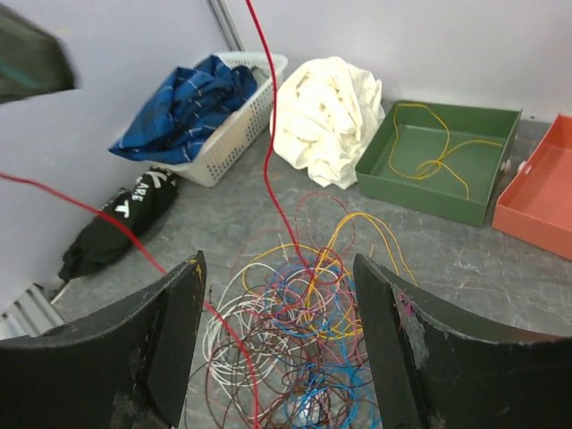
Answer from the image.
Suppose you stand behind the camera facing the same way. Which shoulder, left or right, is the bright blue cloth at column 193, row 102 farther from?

right

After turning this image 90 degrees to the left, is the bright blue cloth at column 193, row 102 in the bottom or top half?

bottom

